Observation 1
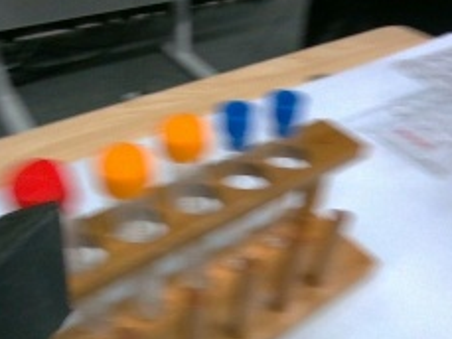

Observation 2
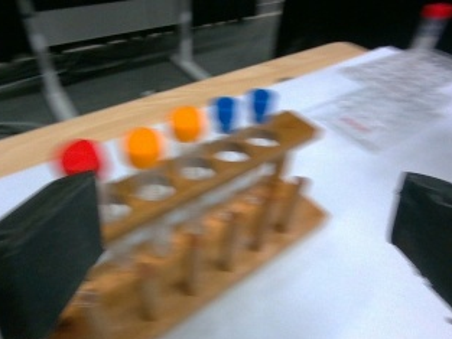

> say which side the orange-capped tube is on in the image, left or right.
left
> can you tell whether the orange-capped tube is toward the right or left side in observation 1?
left
